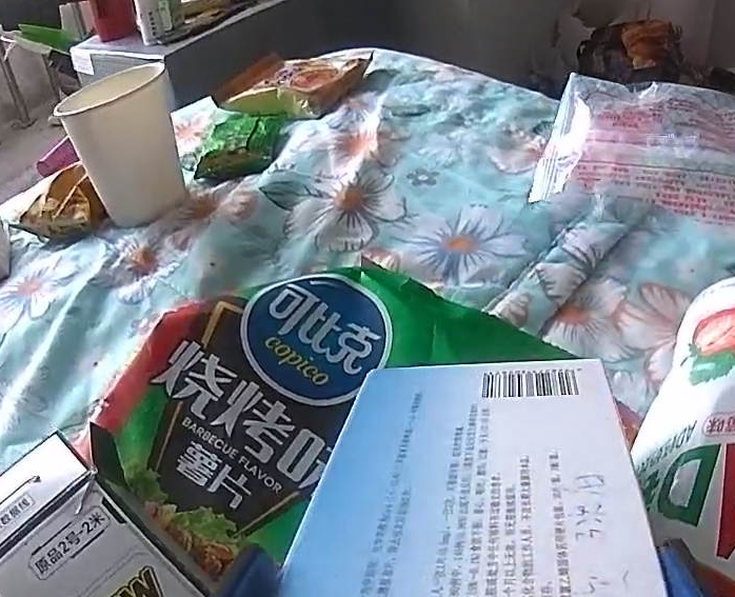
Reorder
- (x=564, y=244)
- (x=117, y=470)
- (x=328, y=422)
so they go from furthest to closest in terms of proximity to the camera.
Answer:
(x=564, y=244) > (x=328, y=422) > (x=117, y=470)

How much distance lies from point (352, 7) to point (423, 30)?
26.5 cm

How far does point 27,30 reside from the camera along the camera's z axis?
1.32m

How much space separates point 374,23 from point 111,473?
4.179 ft

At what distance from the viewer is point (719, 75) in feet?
4.47

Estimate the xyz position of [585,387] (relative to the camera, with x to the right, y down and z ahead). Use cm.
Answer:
(5.5, 2.2, 15.7)

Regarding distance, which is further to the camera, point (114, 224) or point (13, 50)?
point (13, 50)

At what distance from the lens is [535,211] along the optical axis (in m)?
0.34

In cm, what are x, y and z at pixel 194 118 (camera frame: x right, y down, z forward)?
(-14.1, -14.6, 49.6)

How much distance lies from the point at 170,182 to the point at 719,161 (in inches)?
12.09

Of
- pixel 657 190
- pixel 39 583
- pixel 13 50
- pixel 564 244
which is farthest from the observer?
pixel 13 50

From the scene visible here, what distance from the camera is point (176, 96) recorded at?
0.99m

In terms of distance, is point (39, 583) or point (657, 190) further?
point (657, 190)

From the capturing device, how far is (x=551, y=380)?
0.534 ft

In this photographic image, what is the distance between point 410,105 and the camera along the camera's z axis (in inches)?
17.44

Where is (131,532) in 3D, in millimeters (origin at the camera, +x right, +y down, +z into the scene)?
(-70, 64, 170)

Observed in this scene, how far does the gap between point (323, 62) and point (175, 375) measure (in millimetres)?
366

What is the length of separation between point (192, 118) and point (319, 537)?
0.45 metres

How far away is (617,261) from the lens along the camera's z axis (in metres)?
0.32

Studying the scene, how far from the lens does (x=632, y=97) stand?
0.28 meters

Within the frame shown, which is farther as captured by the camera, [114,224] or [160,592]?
[114,224]

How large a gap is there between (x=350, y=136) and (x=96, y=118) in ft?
0.54

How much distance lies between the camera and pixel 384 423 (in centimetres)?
15.5
